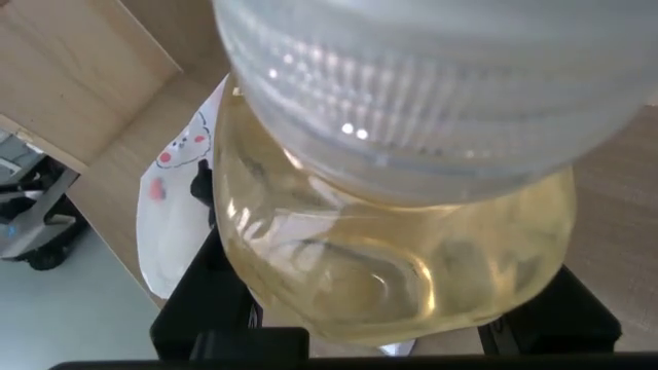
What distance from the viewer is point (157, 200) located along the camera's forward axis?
38.5 cm

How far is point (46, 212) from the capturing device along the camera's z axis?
1.420m

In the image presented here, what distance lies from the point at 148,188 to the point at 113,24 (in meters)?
0.405

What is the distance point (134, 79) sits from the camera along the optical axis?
0.656 metres

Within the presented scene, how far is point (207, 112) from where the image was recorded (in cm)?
38.0

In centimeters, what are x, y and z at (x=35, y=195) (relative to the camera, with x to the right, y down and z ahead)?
(-131.4, 5.5, 149.8)

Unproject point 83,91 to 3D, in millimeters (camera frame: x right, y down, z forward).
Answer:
(-445, -168, 609)

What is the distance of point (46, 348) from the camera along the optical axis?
1258 millimetres

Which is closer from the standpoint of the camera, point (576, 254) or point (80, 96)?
point (576, 254)

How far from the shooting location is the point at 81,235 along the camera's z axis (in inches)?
61.64

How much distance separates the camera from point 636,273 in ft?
0.890

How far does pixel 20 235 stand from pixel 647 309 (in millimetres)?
1910

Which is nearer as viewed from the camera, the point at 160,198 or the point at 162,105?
the point at 160,198

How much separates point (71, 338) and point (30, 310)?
31.9 cm

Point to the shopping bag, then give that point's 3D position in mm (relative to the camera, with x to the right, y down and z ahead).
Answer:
[176, 195], at (-181, 15, 401)

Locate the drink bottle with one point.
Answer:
(400,236)

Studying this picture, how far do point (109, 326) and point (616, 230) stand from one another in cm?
149.6

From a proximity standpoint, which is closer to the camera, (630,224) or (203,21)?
(630,224)

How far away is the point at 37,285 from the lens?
1466 millimetres
